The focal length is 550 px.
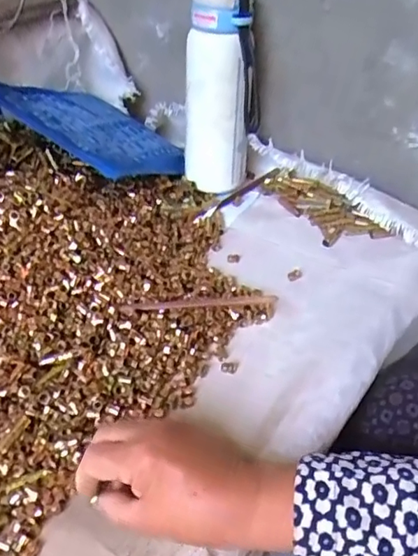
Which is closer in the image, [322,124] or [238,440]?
[238,440]

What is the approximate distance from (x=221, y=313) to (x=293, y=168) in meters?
0.225

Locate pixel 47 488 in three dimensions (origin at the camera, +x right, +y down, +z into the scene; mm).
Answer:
(-117, 153, 403)

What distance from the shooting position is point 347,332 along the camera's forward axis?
19.08 inches

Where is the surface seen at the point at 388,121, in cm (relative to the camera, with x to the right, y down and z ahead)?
(19.5, -17.1, 60.0)

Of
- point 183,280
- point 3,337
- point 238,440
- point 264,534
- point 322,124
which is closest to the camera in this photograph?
point 264,534

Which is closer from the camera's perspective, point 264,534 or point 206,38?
point 264,534

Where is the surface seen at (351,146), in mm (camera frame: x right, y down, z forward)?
(165, -152, 637)

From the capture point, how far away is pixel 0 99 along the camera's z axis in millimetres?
608

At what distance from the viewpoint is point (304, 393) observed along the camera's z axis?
1.460ft

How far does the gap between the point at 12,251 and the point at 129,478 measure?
245mm

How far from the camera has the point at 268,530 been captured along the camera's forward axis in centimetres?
33.2

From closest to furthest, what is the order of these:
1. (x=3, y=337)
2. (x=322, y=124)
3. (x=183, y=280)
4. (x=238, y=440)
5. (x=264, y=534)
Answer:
(x=264, y=534) → (x=238, y=440) → (x=3, y=337) → (x=183, y=280) → (x=322, y=124)

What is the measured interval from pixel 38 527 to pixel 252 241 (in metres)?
0.352

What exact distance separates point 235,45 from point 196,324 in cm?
27.2

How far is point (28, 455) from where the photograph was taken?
41.6 centimetres

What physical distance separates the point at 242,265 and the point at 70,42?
1.161ft

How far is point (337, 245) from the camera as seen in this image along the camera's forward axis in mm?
589

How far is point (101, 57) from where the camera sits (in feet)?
2.231

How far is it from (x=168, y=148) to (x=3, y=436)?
0.383m

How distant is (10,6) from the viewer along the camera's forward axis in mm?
602

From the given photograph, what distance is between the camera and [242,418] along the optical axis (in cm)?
43.2

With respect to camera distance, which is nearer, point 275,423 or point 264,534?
point 264,534
